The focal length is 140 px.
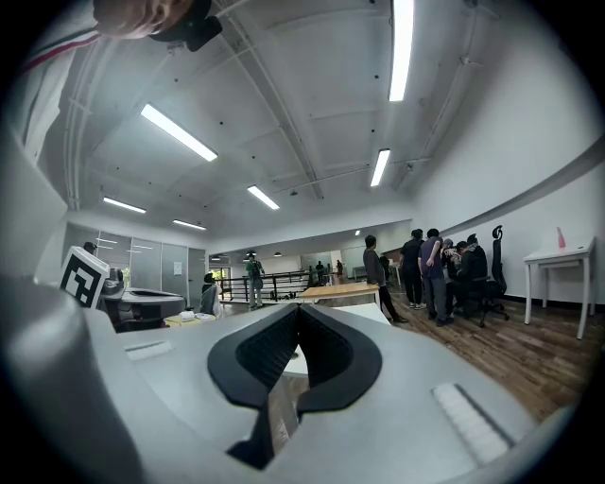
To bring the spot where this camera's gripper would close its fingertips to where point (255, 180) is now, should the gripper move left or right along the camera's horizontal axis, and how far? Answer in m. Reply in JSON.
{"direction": "left", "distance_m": 1.113}

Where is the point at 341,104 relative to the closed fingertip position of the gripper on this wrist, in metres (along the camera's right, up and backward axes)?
(0.582, 1.918, -1.464)

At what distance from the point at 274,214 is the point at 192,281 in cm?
380.1

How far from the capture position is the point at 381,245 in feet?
18.939

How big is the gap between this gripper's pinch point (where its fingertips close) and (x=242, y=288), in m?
5.191

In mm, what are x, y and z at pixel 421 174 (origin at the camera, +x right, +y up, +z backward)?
(2754, 1393, -2564)

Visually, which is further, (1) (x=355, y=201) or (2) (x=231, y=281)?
(2) (x=231, y=281)

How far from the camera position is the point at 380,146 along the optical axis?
89.80 inches

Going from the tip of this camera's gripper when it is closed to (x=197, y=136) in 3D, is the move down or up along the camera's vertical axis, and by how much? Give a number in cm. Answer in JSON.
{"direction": "up", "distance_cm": 174.3}

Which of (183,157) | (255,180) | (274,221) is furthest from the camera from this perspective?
(274,221)

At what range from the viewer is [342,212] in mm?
3844

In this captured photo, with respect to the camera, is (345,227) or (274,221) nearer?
(345,227)

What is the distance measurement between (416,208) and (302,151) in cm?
314.9

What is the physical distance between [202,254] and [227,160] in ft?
12.975

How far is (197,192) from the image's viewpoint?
10.988 ft

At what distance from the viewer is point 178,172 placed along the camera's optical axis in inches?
97.39

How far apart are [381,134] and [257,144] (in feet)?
7.305

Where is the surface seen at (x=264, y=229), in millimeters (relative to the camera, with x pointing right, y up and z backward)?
(-1193, 180, -4471)

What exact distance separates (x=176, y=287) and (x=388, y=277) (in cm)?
772.9

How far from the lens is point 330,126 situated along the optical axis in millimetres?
1955

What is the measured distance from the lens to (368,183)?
3550 mm

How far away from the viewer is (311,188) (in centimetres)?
374.5

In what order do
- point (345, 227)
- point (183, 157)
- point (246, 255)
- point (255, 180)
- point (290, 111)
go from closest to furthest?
point (290, 111) → point (183, 157) → point (255, 180) → point (345, 227) → point (246, 255)

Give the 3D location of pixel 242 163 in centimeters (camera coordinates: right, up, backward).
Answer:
(-123.8, 150.7, -268.5)

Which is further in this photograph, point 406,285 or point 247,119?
point 406,285

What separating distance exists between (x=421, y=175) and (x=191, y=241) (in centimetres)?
714.1

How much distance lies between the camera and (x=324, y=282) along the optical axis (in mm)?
4858
